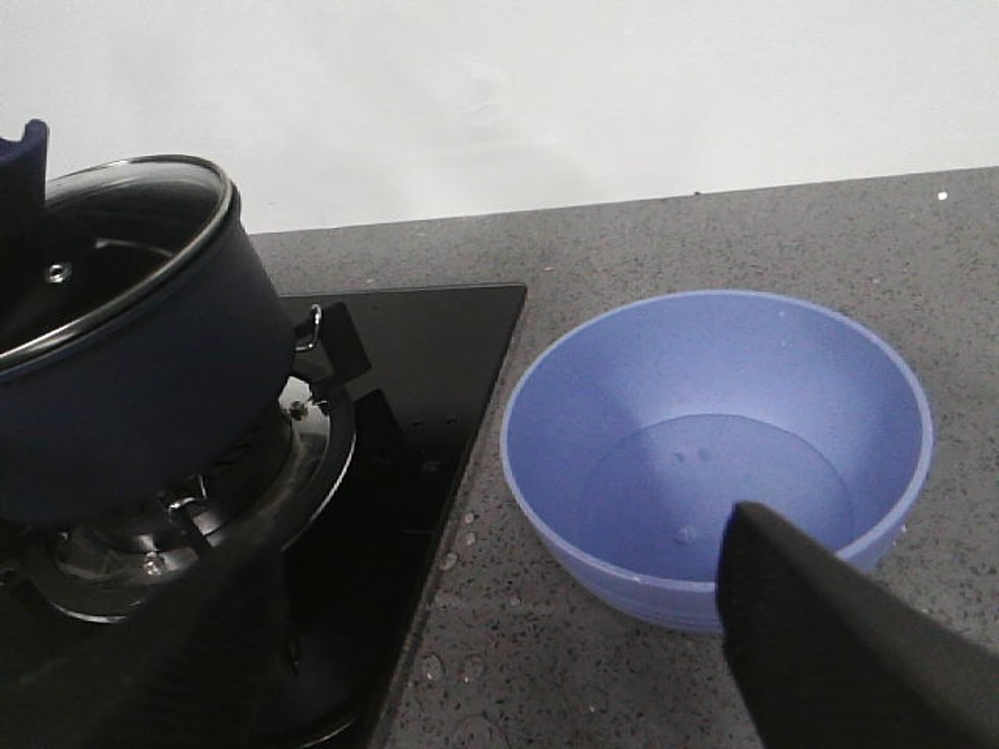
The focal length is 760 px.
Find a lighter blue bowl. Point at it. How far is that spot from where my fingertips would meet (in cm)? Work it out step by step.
Where the fingertips would meet: at (510, 565), depth ≈ 11.7 cm
Lighter blue bowl: at (681, 406), depth ≈ 34.9 cm
Forward = object depth − fingertip depth = 34.9 − 11.7 = 23.2 cm
Right of the fingertips ≈ 8.0 cm
Down from the fingertips ≈ -1.0 cm
Distance = √(forward² + right² + down²) = √(23.2² + 8.0² + (-1.0)²) = 24.6 cm
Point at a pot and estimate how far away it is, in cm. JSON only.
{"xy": [147, 334], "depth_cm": 29.0}
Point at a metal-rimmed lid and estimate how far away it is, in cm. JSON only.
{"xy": [119, 225], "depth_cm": 34.3}
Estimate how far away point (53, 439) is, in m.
0.289
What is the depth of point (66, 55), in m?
0.592
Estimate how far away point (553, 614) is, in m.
0.314
